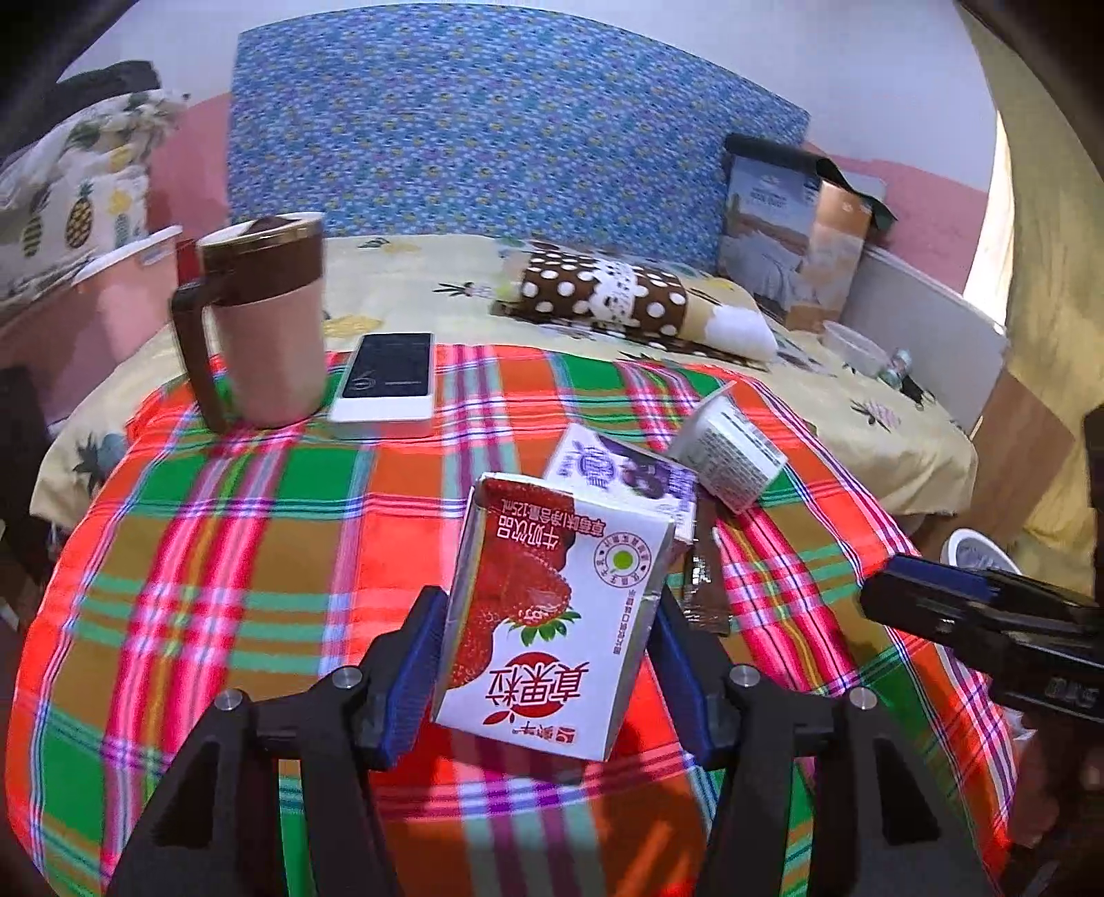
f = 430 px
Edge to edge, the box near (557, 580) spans 0.051 m.
